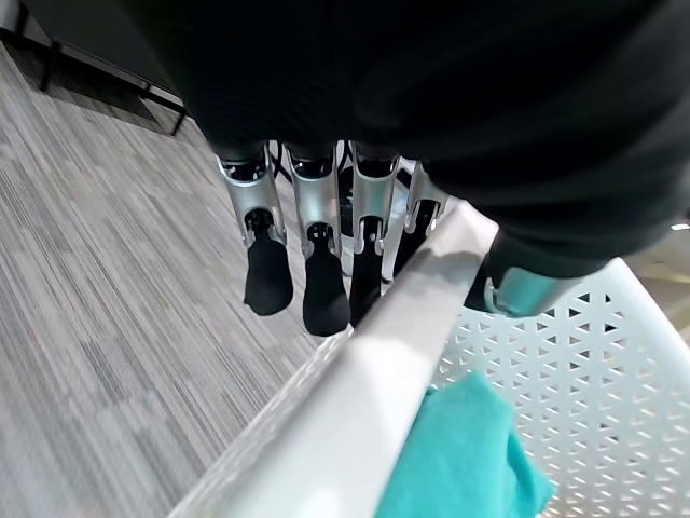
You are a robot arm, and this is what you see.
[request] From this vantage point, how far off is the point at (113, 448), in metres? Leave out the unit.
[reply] 0.65
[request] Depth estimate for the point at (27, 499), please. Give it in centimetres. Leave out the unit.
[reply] 52
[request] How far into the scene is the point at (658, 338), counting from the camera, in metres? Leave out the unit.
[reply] 0.15
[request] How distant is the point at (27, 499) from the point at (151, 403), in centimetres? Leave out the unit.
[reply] 25
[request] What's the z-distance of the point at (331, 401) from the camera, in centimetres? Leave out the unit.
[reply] 6
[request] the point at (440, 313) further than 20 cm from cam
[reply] no
